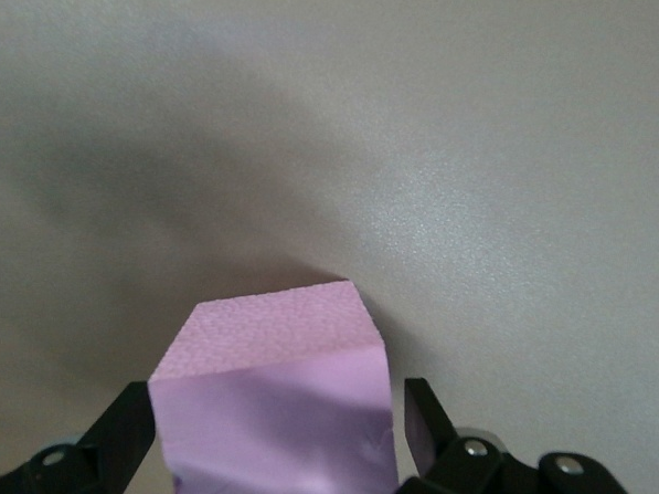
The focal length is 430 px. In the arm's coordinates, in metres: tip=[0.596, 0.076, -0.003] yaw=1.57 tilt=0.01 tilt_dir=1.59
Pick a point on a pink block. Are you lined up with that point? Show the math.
Pink block: at (273, 407)
Where the gripper would land: (280, 384)
Offset right in the picture ≈ 0.002 m
Offset up in the picture ≈ 0.024 m (measured in the arm's xy plane; from this camera angle, the point appears below the landing spot)
Picture right, in the arm's axes = (cos(yaw), sin(yaw)) = (cos(1.57), sin(1.57)) = (0.001, 1.000)
Picture up, in the arm's axes = (-sin(yaw), cos(yaw)) = (-1.000, 0.001)
Move = offset right × picture right + offset up × picture up = 0.002 × (0.001, 1.000) + 0.024 × (-1.000, 0.001) = (-0.024, 0.002) m
New position = tip + move = (0.596, 0.076) + (-0.024, 0.002) = (0.572, 0.078) m
Distance to move = √((-0.024)² + 0.002²) = 0.024 m
Lined up (within 0.02 m)? 0.024 ≥ 0.02, so no
